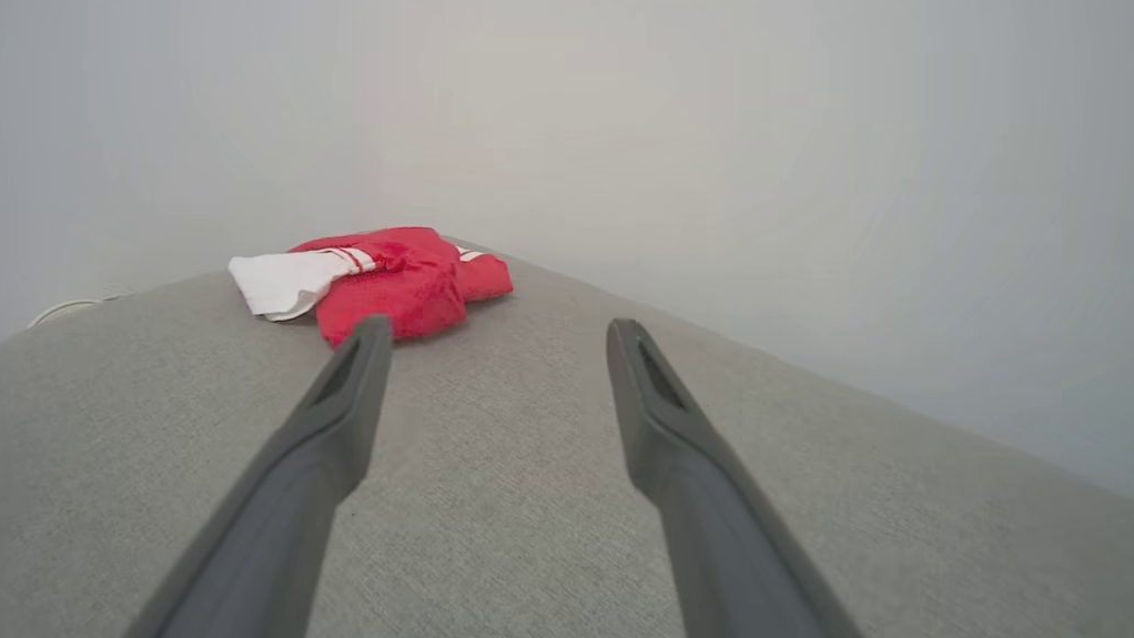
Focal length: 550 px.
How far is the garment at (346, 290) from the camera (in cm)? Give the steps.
True size ~ 21.2 cm
Edges: (249, 304), (506, 268)
Size in pixels = sqrt((506 - 249)**2 + (304 - 268)**2) = 260 px
Depth = focal length * true size / size in pixels = 550 * 21.2 / 260 = 44.8 cm
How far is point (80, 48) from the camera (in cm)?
80.2
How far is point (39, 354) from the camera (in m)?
0.416
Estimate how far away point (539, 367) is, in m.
0.378
